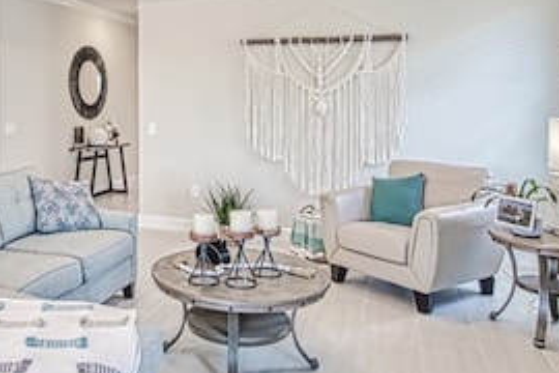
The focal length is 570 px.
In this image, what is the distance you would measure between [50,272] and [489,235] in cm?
276

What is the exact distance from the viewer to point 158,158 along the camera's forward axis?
235 inches

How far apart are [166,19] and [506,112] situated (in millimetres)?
3179

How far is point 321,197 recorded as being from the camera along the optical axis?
4637mm

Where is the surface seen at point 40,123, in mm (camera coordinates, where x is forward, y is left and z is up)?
(6201, 2794, 718)

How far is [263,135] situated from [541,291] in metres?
2.64

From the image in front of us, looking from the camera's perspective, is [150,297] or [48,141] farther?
[48,141]

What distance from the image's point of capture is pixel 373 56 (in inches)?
212

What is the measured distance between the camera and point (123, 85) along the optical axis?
8281mm

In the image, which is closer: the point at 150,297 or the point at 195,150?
the point at 150,297

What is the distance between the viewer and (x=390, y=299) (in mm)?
4373

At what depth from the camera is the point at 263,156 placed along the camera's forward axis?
5.69m

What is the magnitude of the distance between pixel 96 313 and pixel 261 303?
2.68 feet

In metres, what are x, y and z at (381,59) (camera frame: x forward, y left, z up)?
(5.38, -0.85, 1.16)

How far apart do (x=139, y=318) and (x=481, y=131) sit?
130 inches

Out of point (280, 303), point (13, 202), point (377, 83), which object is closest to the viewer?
point (280, 303)

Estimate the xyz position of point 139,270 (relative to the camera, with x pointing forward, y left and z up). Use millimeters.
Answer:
(4560, 1140, -678)

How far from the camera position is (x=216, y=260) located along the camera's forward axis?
3112 millimetres

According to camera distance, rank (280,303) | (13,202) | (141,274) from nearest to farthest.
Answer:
(280,303) < (13,202) < (141,274)

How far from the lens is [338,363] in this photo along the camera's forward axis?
325 cm

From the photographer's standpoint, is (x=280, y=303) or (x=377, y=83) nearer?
(x=280, y=303)

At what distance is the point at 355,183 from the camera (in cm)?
556

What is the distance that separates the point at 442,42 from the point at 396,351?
289 centimetres
